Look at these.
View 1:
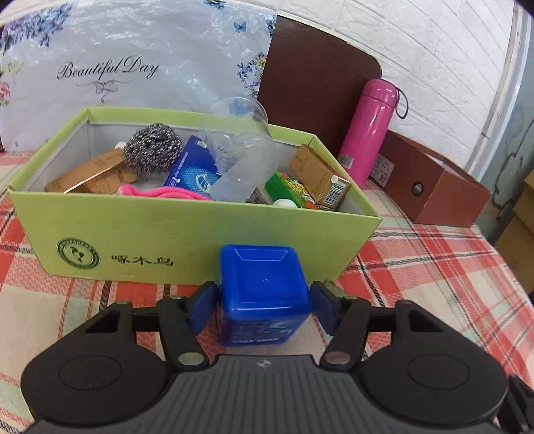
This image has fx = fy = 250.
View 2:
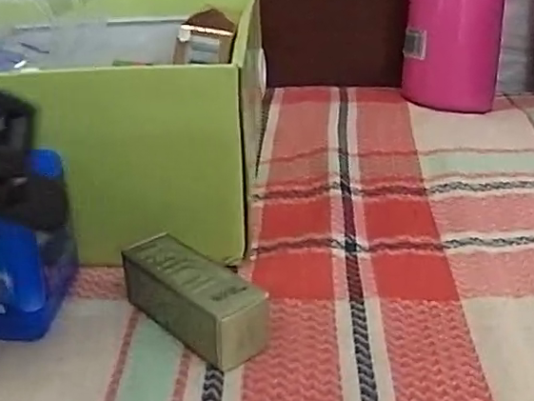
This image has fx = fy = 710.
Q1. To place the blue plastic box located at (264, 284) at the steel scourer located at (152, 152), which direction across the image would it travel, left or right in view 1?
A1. left

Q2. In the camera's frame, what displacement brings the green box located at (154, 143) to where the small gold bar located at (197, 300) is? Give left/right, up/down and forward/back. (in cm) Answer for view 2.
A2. right: 1.6 centimetres, down: 5.8 centimetres and back: 3.1 centimetres

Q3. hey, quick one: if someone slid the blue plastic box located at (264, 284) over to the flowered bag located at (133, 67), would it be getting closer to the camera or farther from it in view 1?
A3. farther

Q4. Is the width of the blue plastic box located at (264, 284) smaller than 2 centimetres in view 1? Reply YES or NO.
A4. NO

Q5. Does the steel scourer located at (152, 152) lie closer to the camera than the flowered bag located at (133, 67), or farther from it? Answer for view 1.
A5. closer

